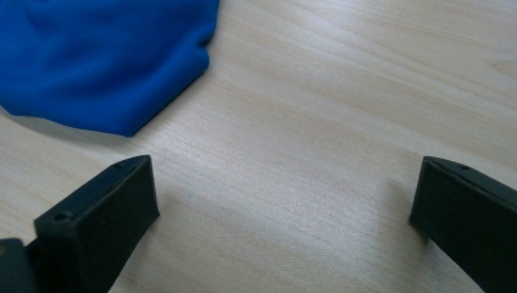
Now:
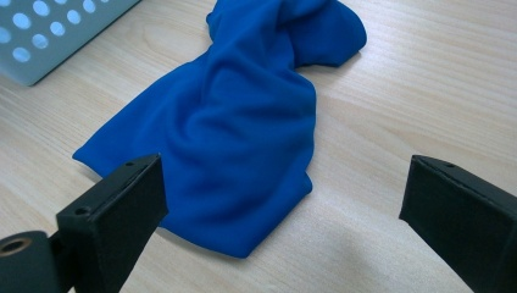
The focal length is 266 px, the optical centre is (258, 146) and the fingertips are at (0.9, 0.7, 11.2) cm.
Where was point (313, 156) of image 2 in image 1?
[216, 36]
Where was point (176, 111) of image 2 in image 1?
out of view
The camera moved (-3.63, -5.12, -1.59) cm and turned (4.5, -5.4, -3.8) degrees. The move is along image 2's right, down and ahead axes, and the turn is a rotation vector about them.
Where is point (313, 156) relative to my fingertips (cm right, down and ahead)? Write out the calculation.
Same point in image 1: (216, 36)
Lens distortion: small
Corrected for the turn = (216, 36) rotated by (-4.5, 5.4, 3.8) degrees = (249, 59)
Disparity in y = 59 - 156 = -97 px
Pixels from centre = 59 - 146 = -87 px
Depth = (focal length * move down - pixels from centre * move ahead) / disparity = (266 * (-5.12) - (-87) * (-1.59)) / (-97) = (-1361.92 - 138.33) / (-97) = -1500.25 / (-97) = 15.5 cm
Right of the camera = (x - centre x) * depth / focal length = (313 - 258) * 15.5 / 266 = 3.2 cm
Down from the camera = (y - centre y) * depth / focal length = (156 - 146) * 15.5 / 266 = 0.6 cm
Offset = (right, down, depth) - fingertips = (3.2, 0.6, 15.5) - (0.9, 0.7, 11.2) = (2.3, -0.1, 4.3) cm
If I closed now, would that point be between the fingertips? no
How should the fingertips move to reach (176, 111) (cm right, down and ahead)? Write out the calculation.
Same point in image 1: out of view, so can't triangulate
Depth by eye ~ 14.7 cm
Right of the camera = (x - centre x) * depth / focal length = (176 - 258) * 14.7 / 266 = -4.5 cm
Down from the camera = (y - centre y) * depth / focal length = (111 - 146) * 14.7 / 266 = -1.9 cm
Offset = (right, down, depth) - fingertips = (-4.5, -1.9, 14.7) - (0.9, 0.7, 11.2) = (-5.4, -2.6, 3.5) cm
If I closed now, would that point be between the fingertips? no
